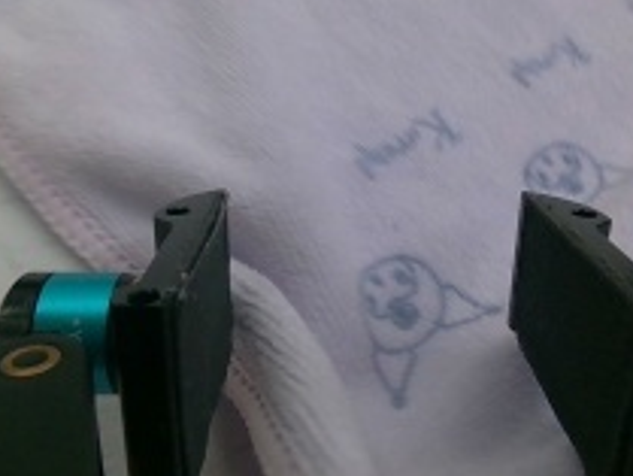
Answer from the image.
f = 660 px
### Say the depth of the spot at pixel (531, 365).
Around 96 mm

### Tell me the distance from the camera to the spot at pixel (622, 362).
Around 73 mm

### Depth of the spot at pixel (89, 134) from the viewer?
Around 104 mm

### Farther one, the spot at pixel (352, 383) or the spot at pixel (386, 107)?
The spot at pixel (386, 107)

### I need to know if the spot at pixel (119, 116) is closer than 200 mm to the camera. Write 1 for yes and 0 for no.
1

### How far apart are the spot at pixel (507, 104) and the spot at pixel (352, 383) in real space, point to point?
Around 86 mm

